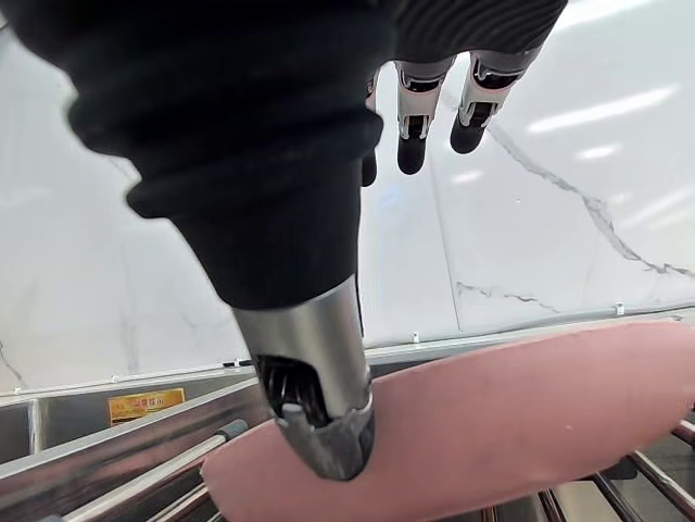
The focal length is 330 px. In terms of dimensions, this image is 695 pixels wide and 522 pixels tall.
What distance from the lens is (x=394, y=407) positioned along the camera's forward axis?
0.277ft

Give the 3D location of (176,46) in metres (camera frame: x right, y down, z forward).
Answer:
(-0.019, -0.027, 0.038)

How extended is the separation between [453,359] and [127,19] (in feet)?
0.298

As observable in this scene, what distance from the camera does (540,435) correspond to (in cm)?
8.7

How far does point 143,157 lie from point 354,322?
0.047 m

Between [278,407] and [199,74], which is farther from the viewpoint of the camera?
[278,407]

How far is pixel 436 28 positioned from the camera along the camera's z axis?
0.221 ft

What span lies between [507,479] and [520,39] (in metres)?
0.110

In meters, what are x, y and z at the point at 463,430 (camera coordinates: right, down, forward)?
(0.032, 0.040, 0.084)

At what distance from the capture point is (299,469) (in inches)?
3.57

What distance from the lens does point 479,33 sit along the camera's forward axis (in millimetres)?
70

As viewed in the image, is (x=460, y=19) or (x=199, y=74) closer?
(x=199, y=74)

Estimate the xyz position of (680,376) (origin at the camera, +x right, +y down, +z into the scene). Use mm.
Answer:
(82, 24, 77)

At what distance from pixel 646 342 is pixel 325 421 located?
0.268ft

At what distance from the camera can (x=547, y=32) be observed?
8.6cm

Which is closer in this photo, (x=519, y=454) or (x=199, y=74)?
(x=199, y=74)

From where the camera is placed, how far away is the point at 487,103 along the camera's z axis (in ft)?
0.463

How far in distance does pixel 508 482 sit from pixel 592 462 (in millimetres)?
22

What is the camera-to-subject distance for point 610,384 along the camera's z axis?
0.276 ft

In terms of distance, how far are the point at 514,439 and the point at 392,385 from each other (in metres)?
0.035

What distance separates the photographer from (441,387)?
85 mm
